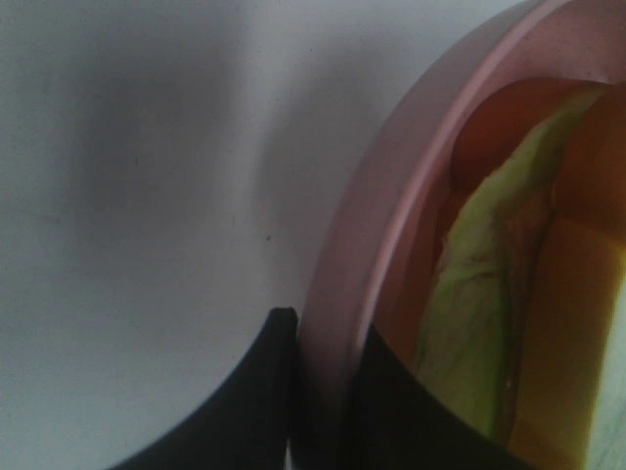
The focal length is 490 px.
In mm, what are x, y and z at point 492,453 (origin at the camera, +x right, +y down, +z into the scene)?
(23, 30, 62)

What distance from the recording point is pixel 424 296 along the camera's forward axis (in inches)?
4.96

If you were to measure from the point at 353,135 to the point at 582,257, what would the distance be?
0.127 meters

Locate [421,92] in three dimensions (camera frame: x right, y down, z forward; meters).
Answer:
(0.022, -0.026, 0.101)

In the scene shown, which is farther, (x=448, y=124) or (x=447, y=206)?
(x=447, y=206)

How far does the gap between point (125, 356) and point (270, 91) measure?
0.374 ft

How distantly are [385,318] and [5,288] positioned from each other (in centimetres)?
11.7

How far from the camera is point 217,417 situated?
7.2cm

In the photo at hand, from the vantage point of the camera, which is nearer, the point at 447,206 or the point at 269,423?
the point at 269,423

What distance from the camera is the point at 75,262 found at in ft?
0.537

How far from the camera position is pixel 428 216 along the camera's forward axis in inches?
5.01

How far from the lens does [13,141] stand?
14.7 centimetres

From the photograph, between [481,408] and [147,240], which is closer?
[481,408]

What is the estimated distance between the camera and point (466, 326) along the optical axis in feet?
0.417

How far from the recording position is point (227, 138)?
188 millimetres

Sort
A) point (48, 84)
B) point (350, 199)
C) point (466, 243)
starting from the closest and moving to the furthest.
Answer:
1. point (350, 199)
2. point (466, 243)
3. point (48, 84)

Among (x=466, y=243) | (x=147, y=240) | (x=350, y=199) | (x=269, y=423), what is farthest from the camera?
(x=147, y=240)

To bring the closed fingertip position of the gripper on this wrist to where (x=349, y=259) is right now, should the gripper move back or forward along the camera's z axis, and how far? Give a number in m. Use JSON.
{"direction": "back", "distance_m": 0.029}

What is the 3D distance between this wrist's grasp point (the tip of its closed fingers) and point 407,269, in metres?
0.030

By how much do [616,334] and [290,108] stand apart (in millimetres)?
139

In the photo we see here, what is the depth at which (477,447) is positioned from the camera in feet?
0.209

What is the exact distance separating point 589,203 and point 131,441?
17.4cm

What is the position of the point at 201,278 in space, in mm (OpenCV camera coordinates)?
(-43, 24, 192)

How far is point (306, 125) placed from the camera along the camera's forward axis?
208mm

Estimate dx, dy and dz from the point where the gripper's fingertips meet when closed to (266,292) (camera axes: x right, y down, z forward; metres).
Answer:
(-0.020, 0.001, 0.091)

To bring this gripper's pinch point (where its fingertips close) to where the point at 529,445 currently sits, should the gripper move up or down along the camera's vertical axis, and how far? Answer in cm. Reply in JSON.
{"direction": "down", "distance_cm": 2.7}

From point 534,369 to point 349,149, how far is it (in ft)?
0.422
